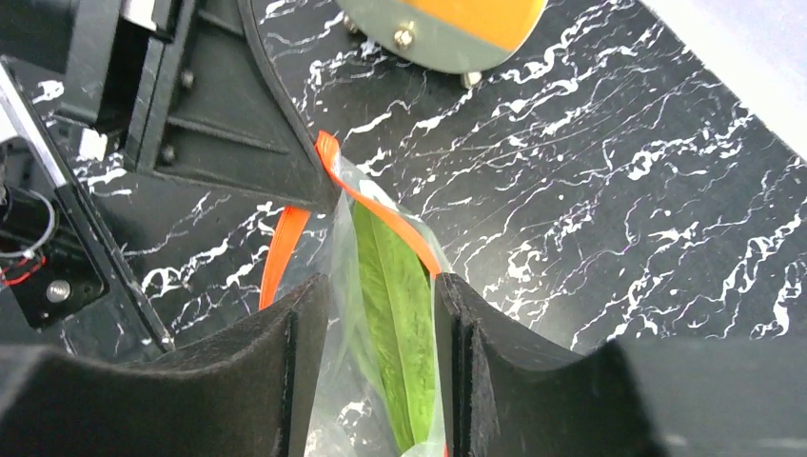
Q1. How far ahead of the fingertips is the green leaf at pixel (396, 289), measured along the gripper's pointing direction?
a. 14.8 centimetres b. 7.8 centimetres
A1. b

